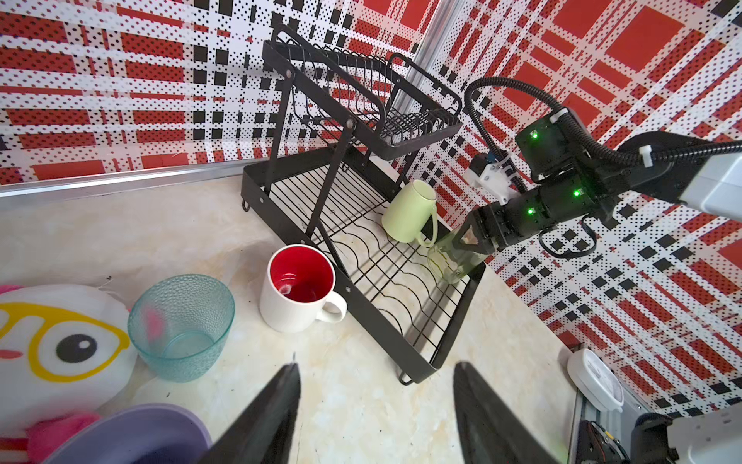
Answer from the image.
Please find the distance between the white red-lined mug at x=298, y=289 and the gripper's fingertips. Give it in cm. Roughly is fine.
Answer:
32
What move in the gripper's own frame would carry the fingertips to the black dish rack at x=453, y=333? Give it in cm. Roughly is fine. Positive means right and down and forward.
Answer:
[12, 23, 23]
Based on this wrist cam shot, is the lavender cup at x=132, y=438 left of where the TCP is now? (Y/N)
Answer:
Y
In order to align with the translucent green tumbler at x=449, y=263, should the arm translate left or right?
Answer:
right
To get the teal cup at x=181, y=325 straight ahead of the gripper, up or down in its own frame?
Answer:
down
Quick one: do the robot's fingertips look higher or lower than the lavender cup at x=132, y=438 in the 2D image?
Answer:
higher
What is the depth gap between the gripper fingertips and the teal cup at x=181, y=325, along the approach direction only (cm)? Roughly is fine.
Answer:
15
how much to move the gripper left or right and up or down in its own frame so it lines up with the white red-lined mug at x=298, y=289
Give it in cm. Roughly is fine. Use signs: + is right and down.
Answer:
[-11, 16]
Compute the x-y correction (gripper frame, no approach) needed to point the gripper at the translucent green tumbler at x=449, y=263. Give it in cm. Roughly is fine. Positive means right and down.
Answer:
[15, 20]
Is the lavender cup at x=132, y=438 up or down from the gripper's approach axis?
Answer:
down
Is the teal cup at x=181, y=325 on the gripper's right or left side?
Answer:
left
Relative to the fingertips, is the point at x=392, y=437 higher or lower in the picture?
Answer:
lower
